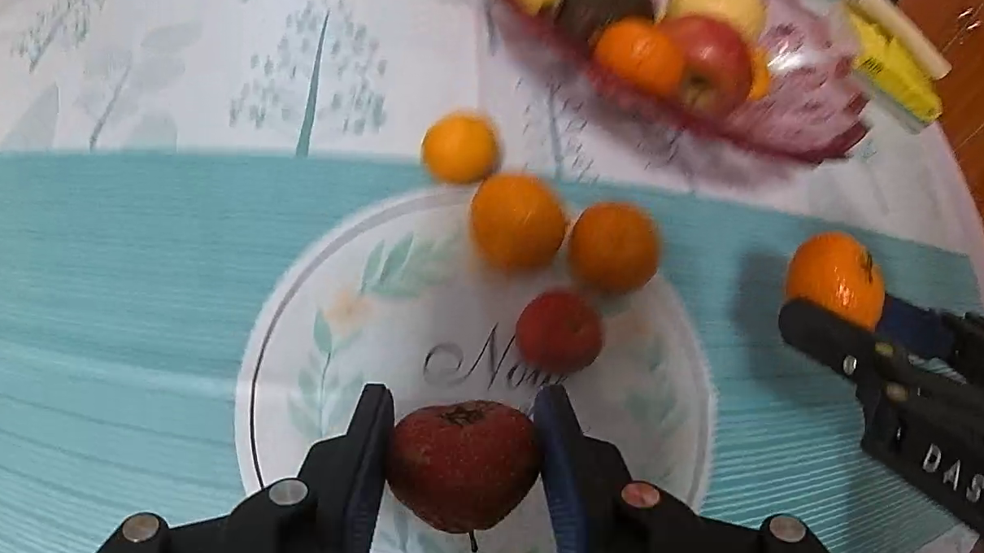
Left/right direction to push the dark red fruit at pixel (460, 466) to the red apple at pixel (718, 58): right.
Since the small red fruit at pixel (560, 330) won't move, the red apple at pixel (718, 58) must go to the left in the image to meet it.
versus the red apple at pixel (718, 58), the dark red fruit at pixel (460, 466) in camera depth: closer
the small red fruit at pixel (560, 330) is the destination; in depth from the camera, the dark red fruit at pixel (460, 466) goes farther
